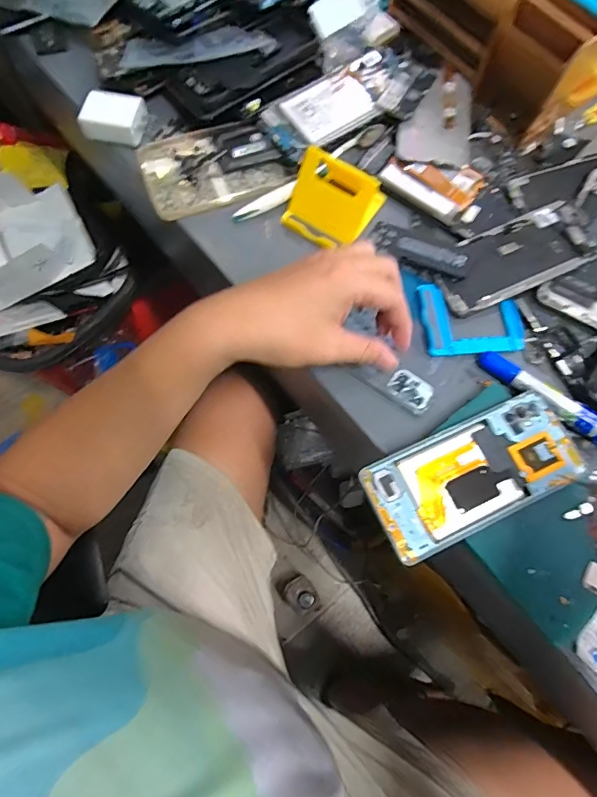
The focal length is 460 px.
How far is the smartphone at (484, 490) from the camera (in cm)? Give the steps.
Opposite edges: (380, 522), (563, 425)
Real size parallel to the image plane: about 15.5 cm
Size in the image = sqrt((563 - 380)^2 + (522 - 425)^2) = 207 px
Distance from the camera = focal length * real size / size in the image = 460 * 15.5 / 207 = 34.4 cm
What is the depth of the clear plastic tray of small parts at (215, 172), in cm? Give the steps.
Opposite edges: (146, 191), (279, 153)
Real size parallel to the image plane: about 13.4 cm
Size in the image = sqrt((279 - 146)^2 + (191 - 153)^2) = 138 px
Distance from the camera = focal length * real size / size in the image = 460 * 13.4 / 138 = 44.7 cm
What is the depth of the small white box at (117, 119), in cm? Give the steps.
Opposite edges: (79, 111), (147, 124)
Real size parallel to the image plane: about 6.7 cm
Size in the image = sqrt((147 - 79)^2 + (124 - 111)^2) = 69 px
Distance from the camera = focal length * real size / size in the image = 460 * 6.7 / 69 = 44.7 cm
